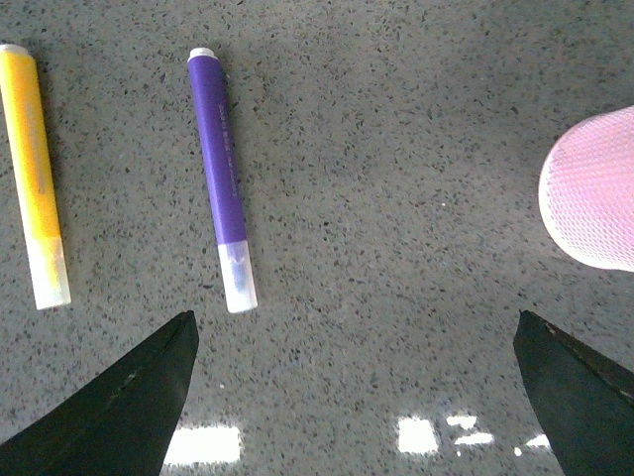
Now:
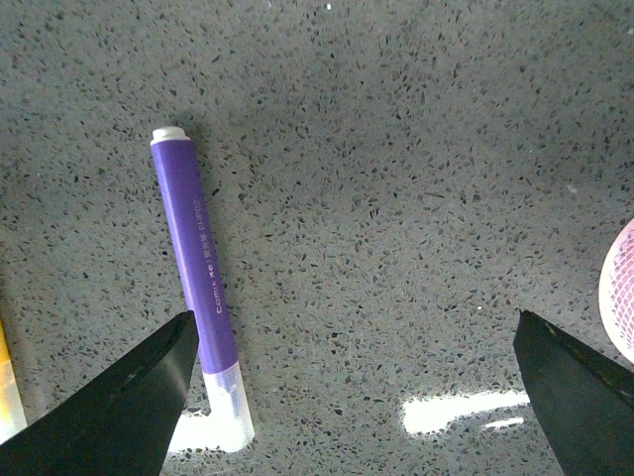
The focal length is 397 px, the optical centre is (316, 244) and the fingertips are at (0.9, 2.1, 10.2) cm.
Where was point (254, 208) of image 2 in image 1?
[265, 118]
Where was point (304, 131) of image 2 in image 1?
[306, 59]
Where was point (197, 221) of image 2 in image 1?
[221, 121]
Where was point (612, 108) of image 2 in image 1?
[544, 48]
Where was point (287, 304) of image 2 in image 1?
[288, 197]
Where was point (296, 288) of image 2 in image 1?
[296, 183]
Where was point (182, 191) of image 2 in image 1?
[211, 96]
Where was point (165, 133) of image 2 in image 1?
[200, 51]
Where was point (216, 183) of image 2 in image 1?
[236, 98]
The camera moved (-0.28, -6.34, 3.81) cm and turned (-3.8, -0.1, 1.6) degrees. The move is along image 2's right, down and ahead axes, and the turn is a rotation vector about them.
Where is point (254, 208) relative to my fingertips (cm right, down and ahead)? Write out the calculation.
Same point in image 1: (265, 118)
Lens distortion: small
With the camera's turn undone = (265, 118) rotated by (3.8, 0.1, -1.6) degrees = (261, 90)
Disparity in y = 90 - 208 = -118 px
Pixels from centre = 90 - 244 = -154 px
Depth = (focal length * move down - pixels from centre * move ahead) / disparity = (397 * (-6.34) - (-154) * 3.81) / (-118) = (-2516.98 - (-586.74)) / (-118) = -1930.24 / (-118) = 16.4 cm
Right of the camera = (x - centre x) * depth / focal length = (254 - 316) * 16.4 / 397 = -2.6 cm
Down from the camera = (y - centre y) * depth / focal length = (208 - 244) * 16.4 / 397 = -1.5 cm
Offset = (right, down, depth) - fingertips = (-2.6, -1.5, 16.4) - (0.9, 2.1, 10.2) = (-3.5, -3.6, 6.2) cm
Would closing now pinch that exact spot? no
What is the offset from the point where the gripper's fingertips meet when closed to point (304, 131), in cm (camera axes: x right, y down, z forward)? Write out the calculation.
Same point in image 1: (306, 59)
Lens distortion: small
With the camera's turn undone = (306, 59) rotated by (3.8, 0.1, -1.6) degrees = (301, 26)
Disparity in y = 26 - 131 = -105 px
Pixels from centre = 26 - 244 = -218 px
Depth = (focal length * move down - pixels from centre * move ahead) / disparity = (397 * (-6.34) - (-218) * 3.81) / (-105) = (-2516.98 - (-830.58)) / (-105) = -1686.4 / (-105) = 16.1 cm
Right of the camera = (x - centre x) * depth / focal length = (304 - 316) * 16.1 / 397 = -0.5 cm
Down from the camera = (y - centre y) * depth / focal length = (131 - 244) * 16.1 / 397 = -4.6 cm
Offset = (right, down, depth) - fingertips = (-0.5, -4.6, 16.1) - (0.9, 2.1, 10.2) = (-1.4, -6.7, 5.9) cm
Would closing now pinch that exact spot? no
